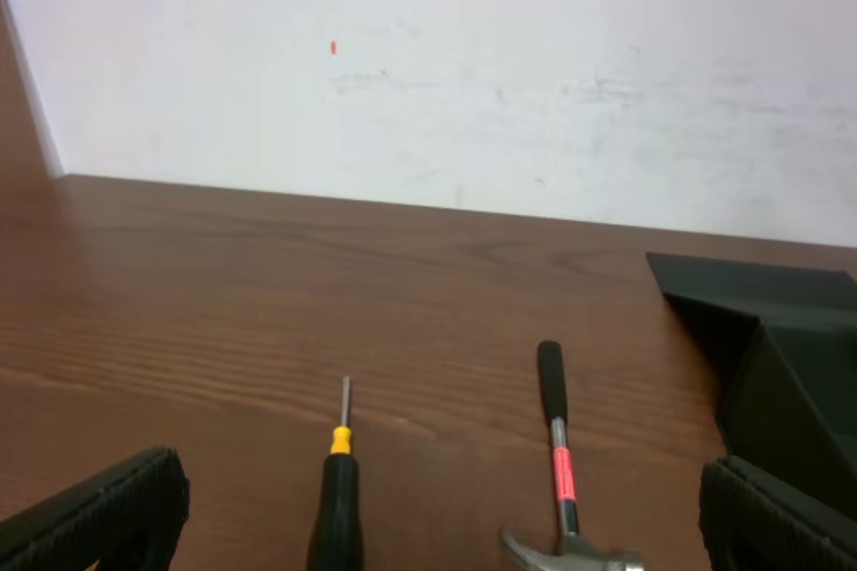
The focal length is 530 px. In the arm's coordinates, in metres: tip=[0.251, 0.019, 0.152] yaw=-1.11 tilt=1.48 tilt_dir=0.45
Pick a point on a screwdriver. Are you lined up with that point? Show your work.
Screwdriver: at (335, 547)
Where the gripper would land if lowered vertically: below the image
Error right in the image ≈ -0.042 m
Error up in the image ≈ 0.081 m
Image right, in the arm's axes = (cos(yaw), sin(yaw)) = (cos(-1.11), sin(-1.11)) = (0.445, -0.896)
Image up, in the arm's axes = (-sin(yaw), cos(yaw)) = (0.896, 0.445)
Move = error right × image right + error up × image up = -0.042 × (0.445, -0.896) + 0.081 × (0.896, 0.445) = (0.054, 0.074) m
New position = tip + move = (0.251, 0.019) + (0.054, 0.074) = (0.305, 0.093) m
Distance to move = √(0.054² + 0.074²) = 0.092 m
Lined up (within 0.02 m)? 0.092 ≥ 0.02, so no
